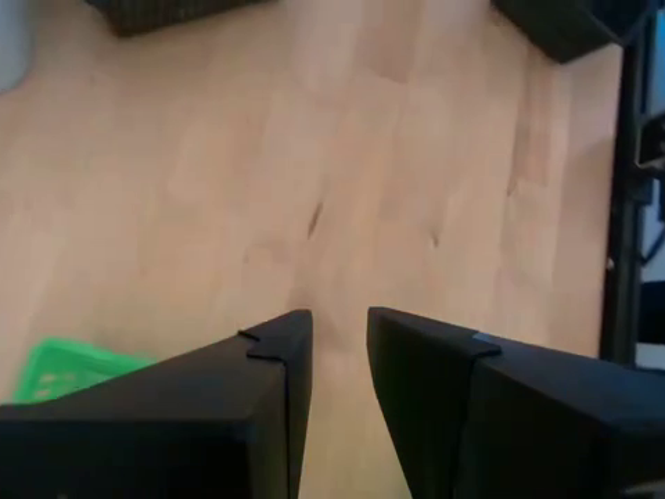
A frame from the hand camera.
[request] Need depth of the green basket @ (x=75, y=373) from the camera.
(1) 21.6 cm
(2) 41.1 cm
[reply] (1)
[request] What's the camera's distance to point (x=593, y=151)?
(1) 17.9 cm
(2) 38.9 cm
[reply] (2)
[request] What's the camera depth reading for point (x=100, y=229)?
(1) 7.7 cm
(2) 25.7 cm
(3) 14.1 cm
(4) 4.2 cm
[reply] (2)
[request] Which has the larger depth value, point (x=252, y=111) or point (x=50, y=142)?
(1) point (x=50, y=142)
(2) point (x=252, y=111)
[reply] (2)
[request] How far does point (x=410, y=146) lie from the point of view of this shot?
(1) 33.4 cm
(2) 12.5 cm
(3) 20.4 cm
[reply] (1)
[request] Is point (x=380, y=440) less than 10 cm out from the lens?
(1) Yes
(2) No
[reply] (2)
